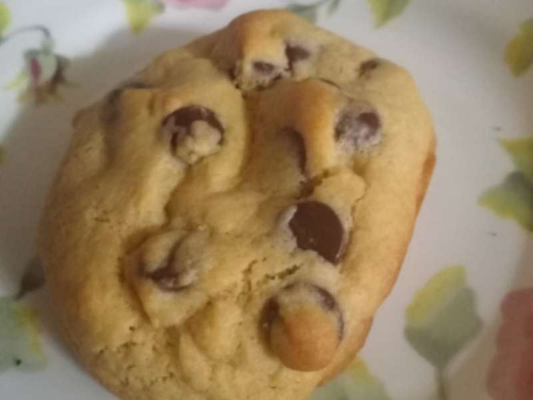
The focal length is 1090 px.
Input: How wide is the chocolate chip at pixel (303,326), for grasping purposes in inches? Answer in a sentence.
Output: In reality, the chocolate chip at pixel (303,326) is 0.5 inches wide.
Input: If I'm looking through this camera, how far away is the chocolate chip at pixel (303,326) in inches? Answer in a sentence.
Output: Measured from the camera, the chocolate chip at pixel (303,326) is 6.1 inches away.
